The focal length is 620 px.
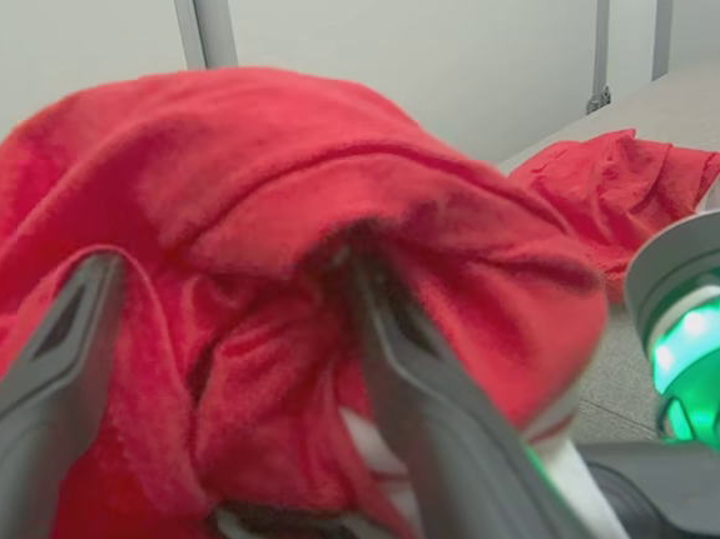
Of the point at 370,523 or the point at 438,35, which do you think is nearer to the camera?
the point at 370,523

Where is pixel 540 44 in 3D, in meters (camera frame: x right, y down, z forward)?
(0.365, -0.465, 1.303)

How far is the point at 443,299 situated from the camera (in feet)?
0.301

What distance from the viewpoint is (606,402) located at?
1.410 ft

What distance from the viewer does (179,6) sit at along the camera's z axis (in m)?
0.672

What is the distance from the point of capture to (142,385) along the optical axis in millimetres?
92

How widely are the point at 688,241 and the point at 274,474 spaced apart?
0.349 ft

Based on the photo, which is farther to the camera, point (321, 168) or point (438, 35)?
point (438, 35)

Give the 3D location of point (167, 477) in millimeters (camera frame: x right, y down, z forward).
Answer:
(-29, 32, 91)

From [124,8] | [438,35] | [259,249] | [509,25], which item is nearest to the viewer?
[259,249]

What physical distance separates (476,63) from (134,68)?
701mm

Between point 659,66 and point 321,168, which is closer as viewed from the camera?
point 321,168

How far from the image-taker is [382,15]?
93.2cm

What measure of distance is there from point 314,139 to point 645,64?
143.8 cm

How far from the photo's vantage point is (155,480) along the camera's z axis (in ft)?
0.298

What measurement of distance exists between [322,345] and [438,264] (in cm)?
2.2

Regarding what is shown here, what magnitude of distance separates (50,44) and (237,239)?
0.607 m

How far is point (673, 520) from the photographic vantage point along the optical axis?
0.093 meters

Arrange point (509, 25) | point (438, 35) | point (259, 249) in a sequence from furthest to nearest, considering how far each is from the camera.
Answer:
point (509, 25)
point (438, 35)
point (259, 249)

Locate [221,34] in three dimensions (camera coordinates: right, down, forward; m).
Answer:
(-0.170, -0.292, 0.726)

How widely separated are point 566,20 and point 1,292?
4.742 ft

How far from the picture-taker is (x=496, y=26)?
1168mm

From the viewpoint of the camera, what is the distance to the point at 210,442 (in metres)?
0.091
